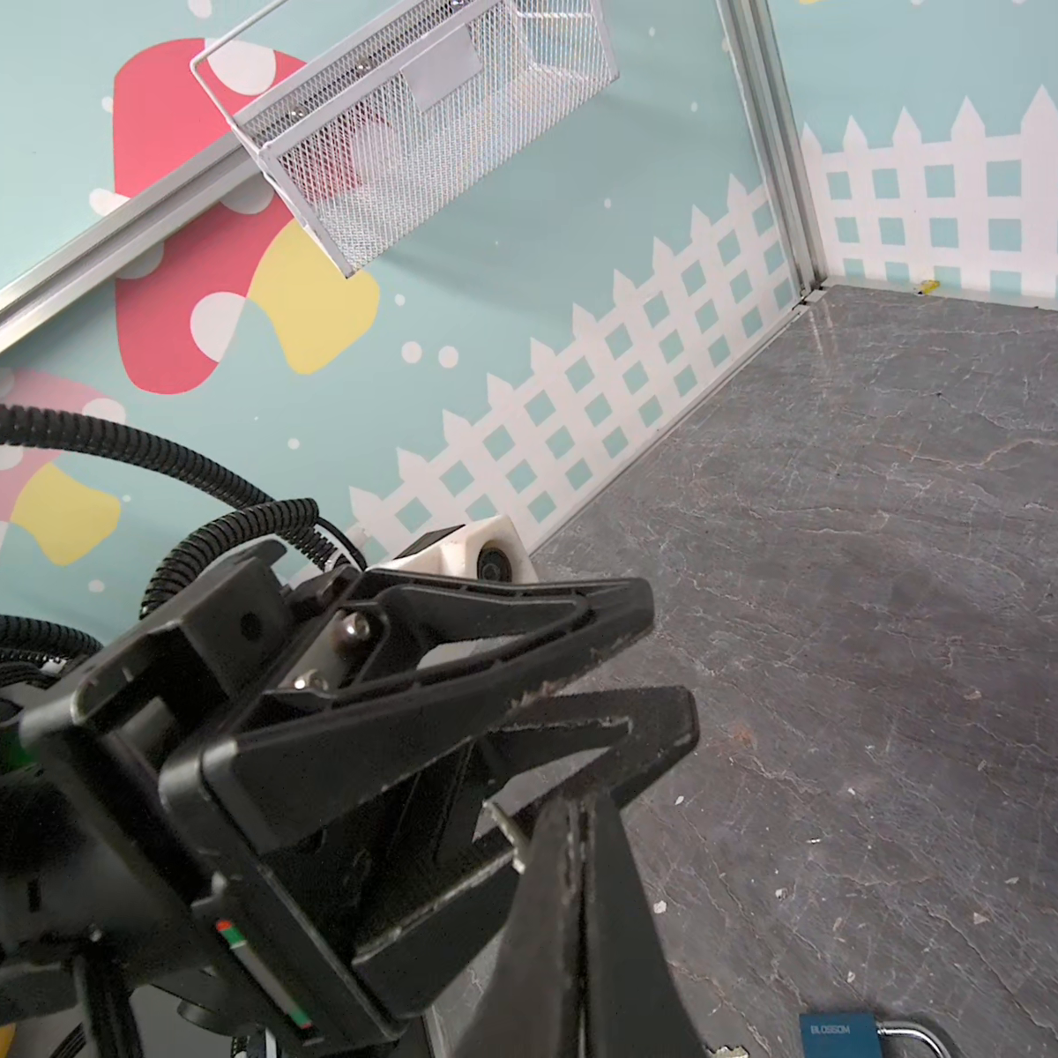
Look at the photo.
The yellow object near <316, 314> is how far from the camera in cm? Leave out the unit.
53.8
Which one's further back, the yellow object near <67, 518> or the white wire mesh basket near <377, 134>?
yellow object
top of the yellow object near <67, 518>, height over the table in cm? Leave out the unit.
31.6
